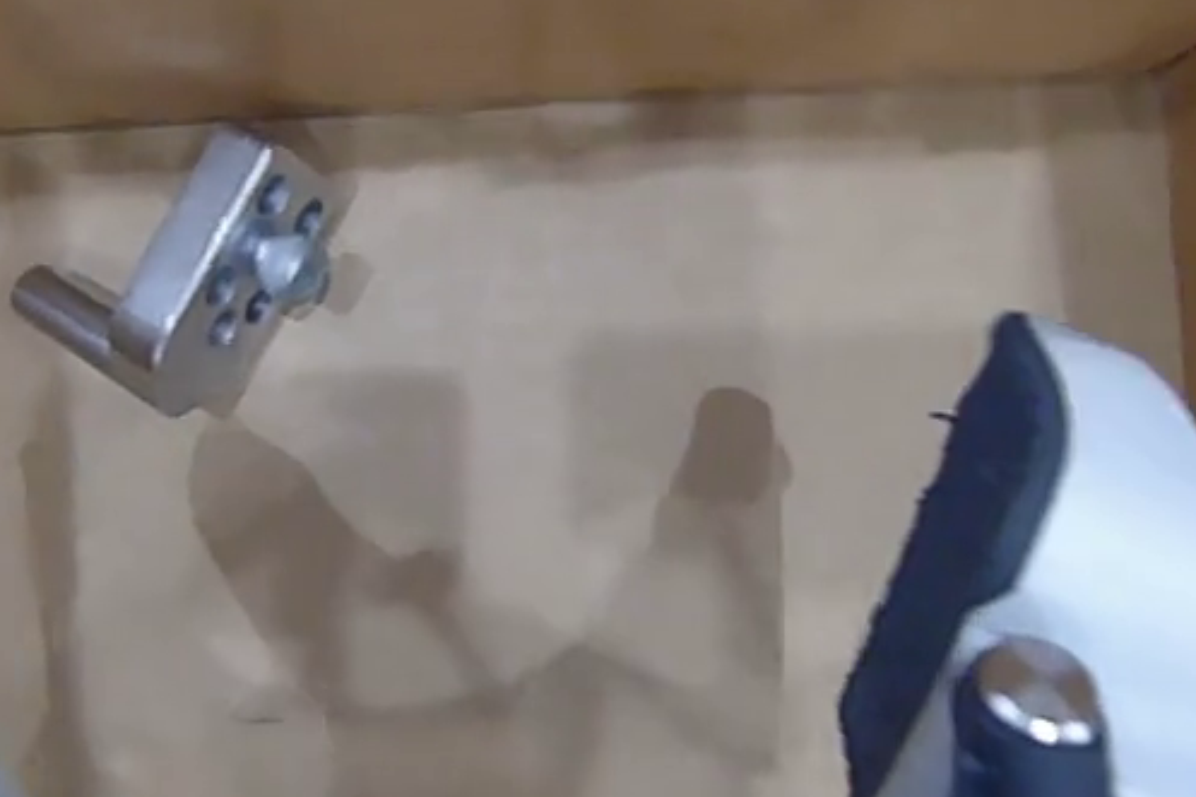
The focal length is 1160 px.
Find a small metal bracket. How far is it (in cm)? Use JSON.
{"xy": [241, 256], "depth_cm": 16.2}
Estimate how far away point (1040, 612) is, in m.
0.08
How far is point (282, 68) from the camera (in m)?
0.15
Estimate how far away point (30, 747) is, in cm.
18.2
